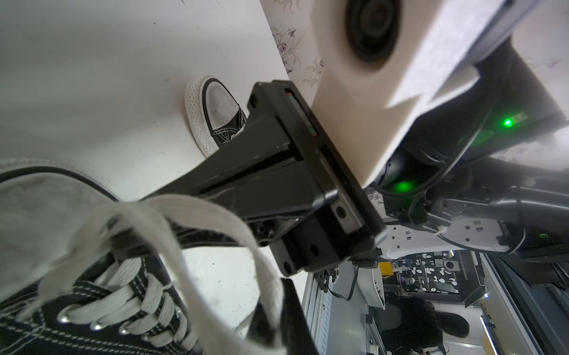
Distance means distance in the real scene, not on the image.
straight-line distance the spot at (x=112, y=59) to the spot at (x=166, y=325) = 0.210 m
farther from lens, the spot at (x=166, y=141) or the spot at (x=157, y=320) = The spot at (x=166, y=141)
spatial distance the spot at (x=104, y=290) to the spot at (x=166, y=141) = 0.133 m
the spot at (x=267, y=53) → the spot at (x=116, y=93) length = 0.371 m
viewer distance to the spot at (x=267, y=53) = 0.466 m
